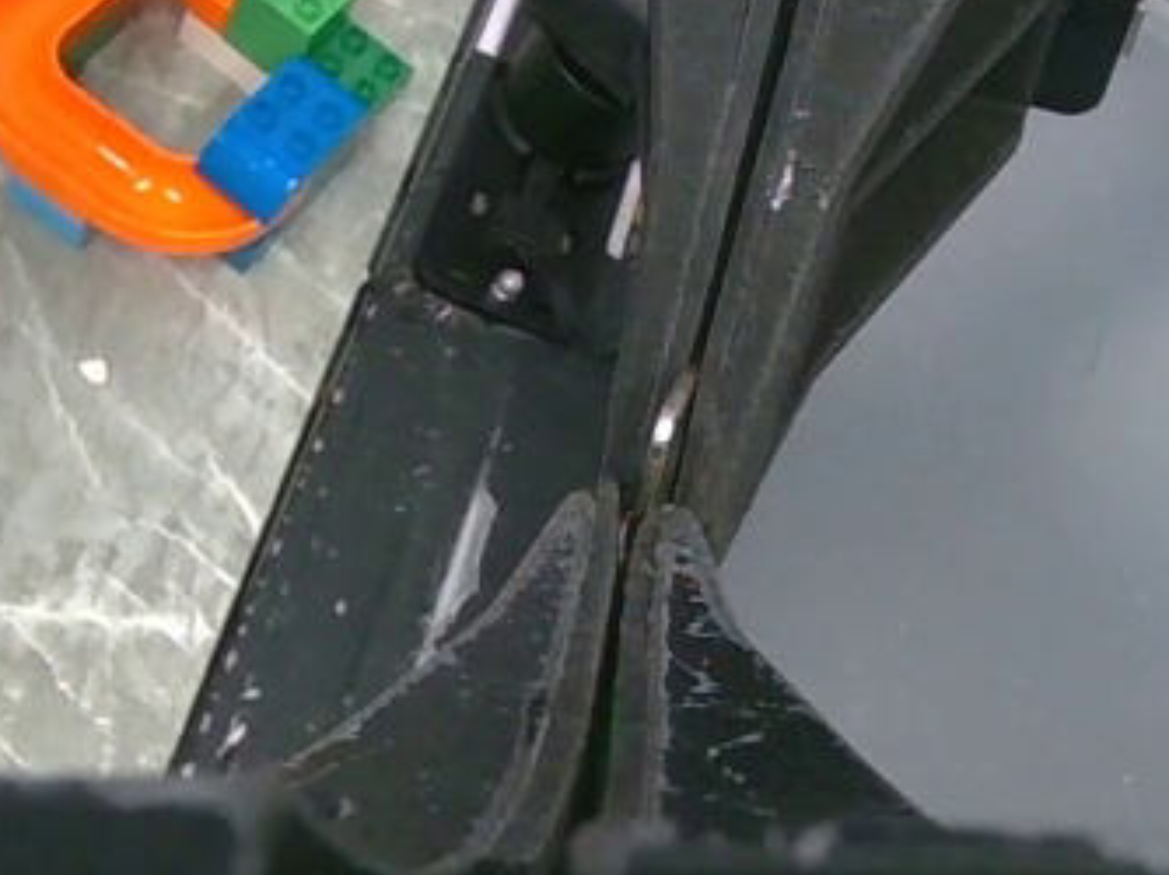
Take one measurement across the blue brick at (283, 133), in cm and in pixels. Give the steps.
Actual size ≈ 5.5 cm
Edge pixels: (227, 194), (333, 81)
Apparent size = √((333 - 227)² + (194 - 81)²) = 155 px
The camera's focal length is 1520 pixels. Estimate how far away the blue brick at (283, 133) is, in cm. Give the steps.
Depth = focal length × actual size / apparent size = 1520 × 5.5 / 155 = 53.9 cm
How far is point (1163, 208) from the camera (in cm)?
81.9
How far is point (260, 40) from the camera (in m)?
0.56
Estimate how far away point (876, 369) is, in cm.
68.1
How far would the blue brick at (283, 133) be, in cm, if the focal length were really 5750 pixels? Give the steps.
Depth = focal length × actual size / apparent size = 5750 × 5.5 / 155 = 204.0 cm
